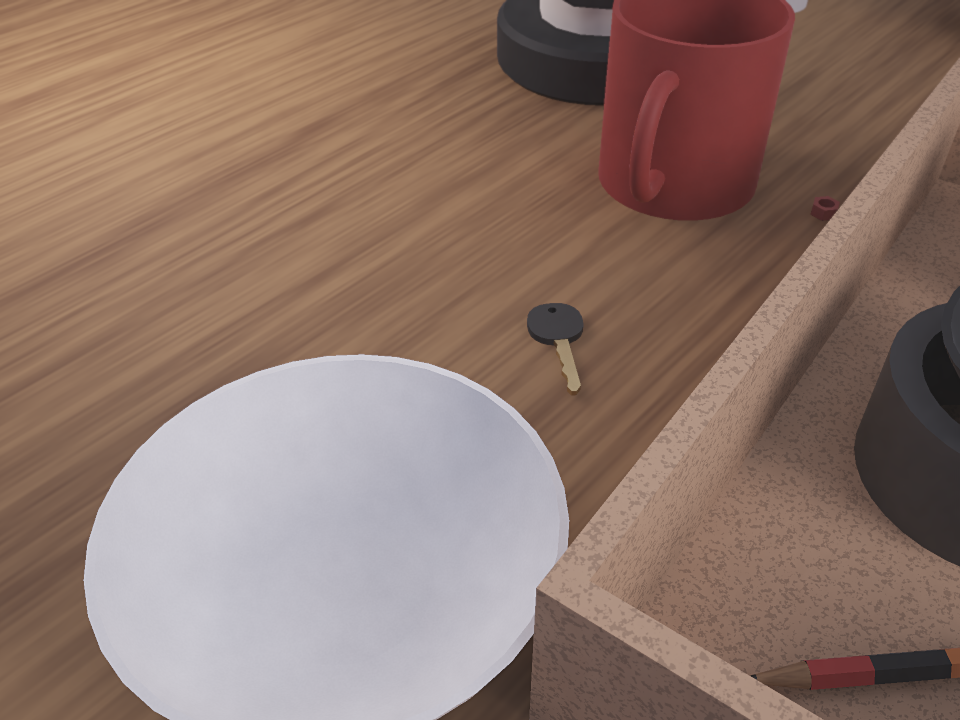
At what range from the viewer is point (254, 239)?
1.566 ft

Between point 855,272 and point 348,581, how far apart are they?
25.2 cm

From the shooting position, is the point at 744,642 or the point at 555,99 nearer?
the point at 744,642

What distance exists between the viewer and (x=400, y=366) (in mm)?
344

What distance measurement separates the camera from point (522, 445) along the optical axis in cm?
32.0

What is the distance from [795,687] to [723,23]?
0.355 m

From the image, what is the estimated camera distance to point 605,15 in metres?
0.564

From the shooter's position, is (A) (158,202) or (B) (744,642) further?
(A) (158,202)

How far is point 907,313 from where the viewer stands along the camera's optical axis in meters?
0.423

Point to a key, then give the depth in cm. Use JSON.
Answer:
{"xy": [559, 334], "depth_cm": 41.4}

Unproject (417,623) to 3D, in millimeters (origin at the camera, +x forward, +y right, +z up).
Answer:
(307, -21, -89)

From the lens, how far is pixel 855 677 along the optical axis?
28.4 centimetres

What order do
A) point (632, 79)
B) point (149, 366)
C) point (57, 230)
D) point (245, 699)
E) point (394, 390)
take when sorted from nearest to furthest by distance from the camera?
point (245, 699)
point (394, 390)
point (149, 366)
point (632, 79)
point (57, 230)

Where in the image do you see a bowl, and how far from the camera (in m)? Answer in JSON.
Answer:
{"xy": [326, 546], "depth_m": 0.330}

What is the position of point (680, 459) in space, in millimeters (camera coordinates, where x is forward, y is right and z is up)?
(266, 59, -29)

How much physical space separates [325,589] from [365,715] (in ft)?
0.181

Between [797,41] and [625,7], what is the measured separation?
23.2 centimetres

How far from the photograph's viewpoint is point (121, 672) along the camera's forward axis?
25.4cm

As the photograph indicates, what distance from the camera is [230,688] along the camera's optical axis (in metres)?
0.282
